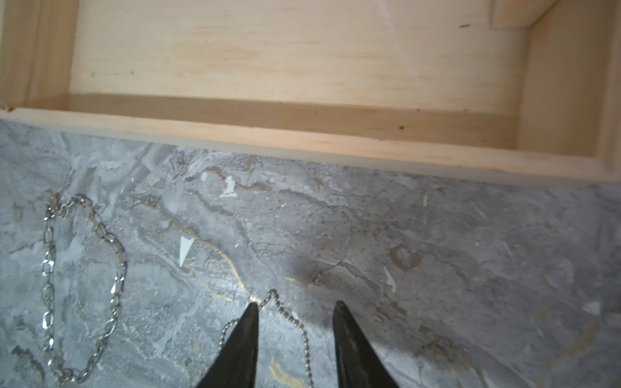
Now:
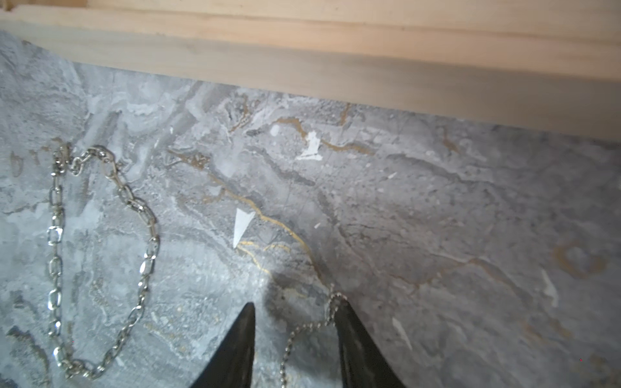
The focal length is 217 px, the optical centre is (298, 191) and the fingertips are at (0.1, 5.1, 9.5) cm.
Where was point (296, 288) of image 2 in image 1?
[225, 294]
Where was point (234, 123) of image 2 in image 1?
[175, 172]
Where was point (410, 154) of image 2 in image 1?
[294, 189]
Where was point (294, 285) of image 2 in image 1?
[223, 291]
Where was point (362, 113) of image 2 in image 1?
[260, 161]
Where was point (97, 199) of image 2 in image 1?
[80, 235]
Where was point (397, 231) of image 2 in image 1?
[289, 246]
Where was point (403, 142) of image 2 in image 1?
[288, 180]
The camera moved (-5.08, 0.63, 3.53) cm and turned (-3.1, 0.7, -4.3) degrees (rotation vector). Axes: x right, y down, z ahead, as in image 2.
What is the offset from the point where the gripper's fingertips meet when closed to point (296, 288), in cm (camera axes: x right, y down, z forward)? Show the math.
In image 1: (225, 294)
Lens distortion: small
Without the rotation = (225, 294) rotated by (3.1, -0.7, 4.3) degrees = (217, 275)
Shift in x = 217 − 296 = -79 px
Pixels from centre = 217 − 298 = -81 px
Depth = (focal length × move right − pixels from centre × move ahead) ÷ shift = (217 × (-5.08) − (-81) × 3.53) ÷ (-79) = (-1102.36 − (-285.93)) ÷ (-79) = -816.43 ÷ (-79) = 10.3 cm
Right of the camera ≈ -0.1 cm
Down from the camera ≈ 4.3 cm
From the fingertips = (right, down, depth) − fingertips = (-0.1, 4.3, 10.3) − (0.1, 5.1, 9.5) = (-0.2, -0.8, 0.8) cm
Would closing now pinch that exact spot? maybe
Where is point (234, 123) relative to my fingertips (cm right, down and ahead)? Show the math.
In image 1: (175, 172)
Lens distortion: small
Without the rotation = (175, 172) rotated by (3.1, -0.7, 4.3) degrees = (173, 151)
Shift in x = 173 − 234 = -61 px
Pixels from centre = 173 − 298 = -125 px
Depth = (focal length × move right − pixels from centre × move ahead) ÷ shift = (217 × (-5.08) − (-125) × 3.53) ÷ (-61) = (-1102.36 − (-441.25)) ÷ (-61) = -661.11 ÷ (-61) = 10.8 cm
Right of the camera ≈ -3.2 cm
Down from the camera ≈ -3.2 cm
From the fingertips = (right, down, depth) − fingertips = (-3.2, -3.2, 10.8) − (0.1, 5.1, 9.5) = (-3.3, -8.3, 1.3) cm
Would closing now pinch that exact spot? no
